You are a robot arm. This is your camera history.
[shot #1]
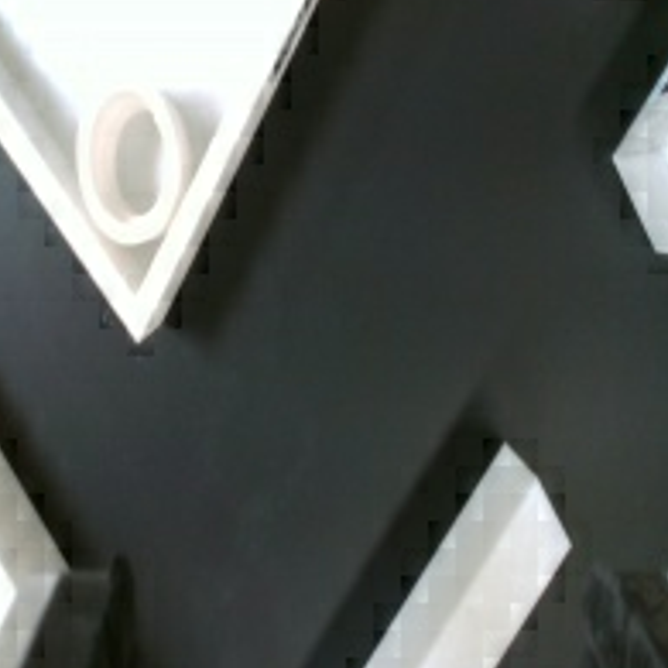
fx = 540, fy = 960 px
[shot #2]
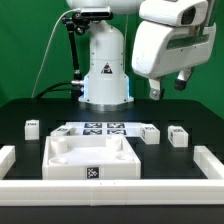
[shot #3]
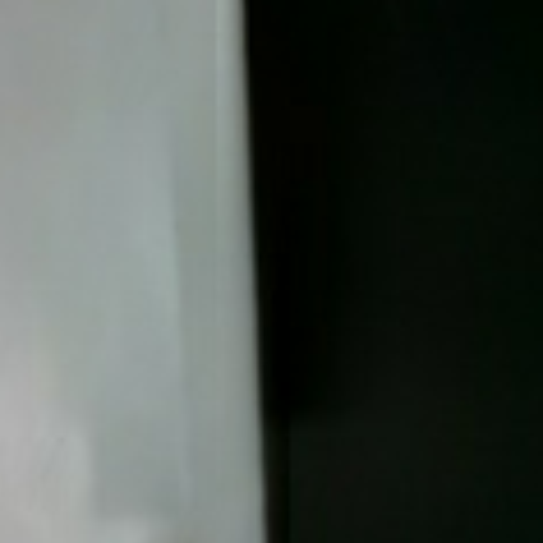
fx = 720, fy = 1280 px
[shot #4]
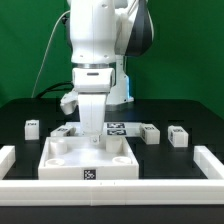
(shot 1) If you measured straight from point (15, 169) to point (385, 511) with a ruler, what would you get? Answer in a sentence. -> It's about 6.5 inches.
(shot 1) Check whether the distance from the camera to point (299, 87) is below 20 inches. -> yes
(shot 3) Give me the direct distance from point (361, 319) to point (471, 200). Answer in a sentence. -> It comes to 0.7 inches.
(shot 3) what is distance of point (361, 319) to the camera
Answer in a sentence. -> It's about 3.9 inches away.
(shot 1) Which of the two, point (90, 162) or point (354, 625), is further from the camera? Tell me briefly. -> Point (354, 625), I'd say.
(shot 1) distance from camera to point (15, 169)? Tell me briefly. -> Maybe 8.0 inches.
